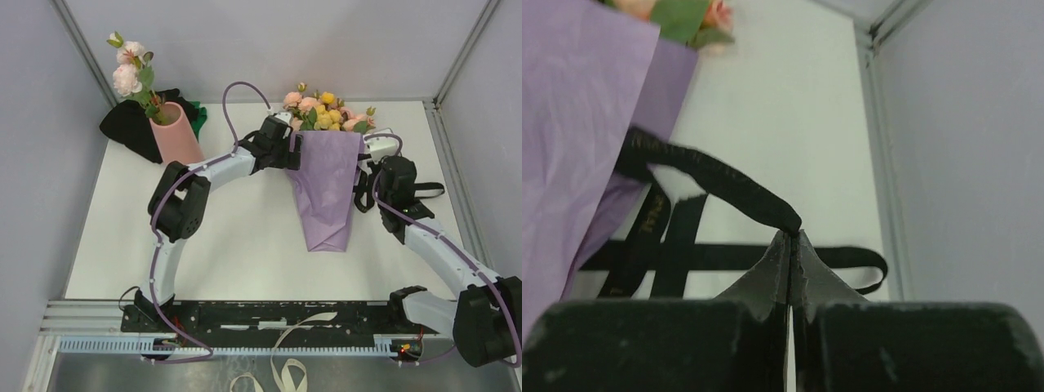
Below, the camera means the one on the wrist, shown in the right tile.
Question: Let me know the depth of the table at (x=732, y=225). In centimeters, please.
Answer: Depth: 31.4 centimeters.

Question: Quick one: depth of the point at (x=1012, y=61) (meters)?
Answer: The point at (x=1012, y=61) sits about 0.380 meters away.

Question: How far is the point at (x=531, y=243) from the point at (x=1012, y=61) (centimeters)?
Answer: Roughly 46.9 centimeters.

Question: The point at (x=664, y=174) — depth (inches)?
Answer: Its depth is about 12.0 inches.

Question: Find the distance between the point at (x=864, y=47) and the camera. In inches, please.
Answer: That's 21.6 inches.

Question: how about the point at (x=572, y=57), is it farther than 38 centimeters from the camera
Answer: no

